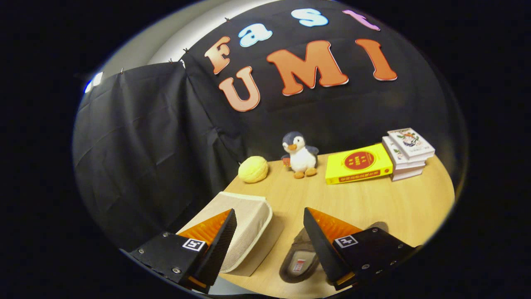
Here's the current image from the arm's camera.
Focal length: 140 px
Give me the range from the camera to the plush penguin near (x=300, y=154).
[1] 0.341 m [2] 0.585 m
[2] 0.585 m
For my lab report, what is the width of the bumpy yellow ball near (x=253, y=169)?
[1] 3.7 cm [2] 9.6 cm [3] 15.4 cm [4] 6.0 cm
[3] 15.4 cm
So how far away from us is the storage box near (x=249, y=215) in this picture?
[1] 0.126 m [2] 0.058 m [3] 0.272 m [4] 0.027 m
[3] 0.272 m
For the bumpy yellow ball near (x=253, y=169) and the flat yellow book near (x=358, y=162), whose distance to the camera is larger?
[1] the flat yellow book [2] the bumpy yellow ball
[2] the bumpy yellow ball
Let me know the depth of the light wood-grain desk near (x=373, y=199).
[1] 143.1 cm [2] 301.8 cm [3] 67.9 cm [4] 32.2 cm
[4] 32.2 cm
